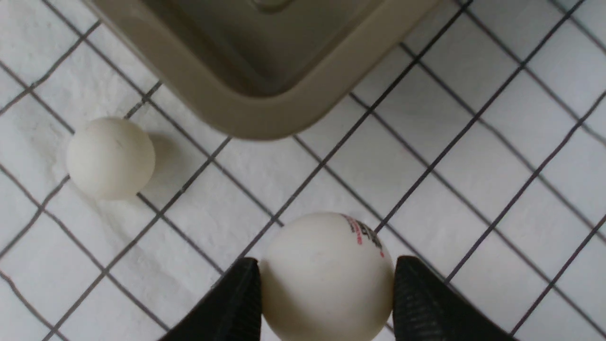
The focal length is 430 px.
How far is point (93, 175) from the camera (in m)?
0.204
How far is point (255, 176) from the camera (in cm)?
24.7
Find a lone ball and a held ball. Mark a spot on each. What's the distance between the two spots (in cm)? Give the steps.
Lone ball: pixel (110, 157), depth ≈ 20.4 cm
Held ball: pixel (326, 279), depth ≈ 10.8 cm
Difference in the image plane ≈ 10.5 cm
Depth difference = 20.4 - 10.8 = 9.6 cm
Distance = sqrt(difference in the image plane^2 + depth difference^2) = sqrt(10.5^2 + 9.6^2) = 14.2 cm
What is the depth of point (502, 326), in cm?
25.6
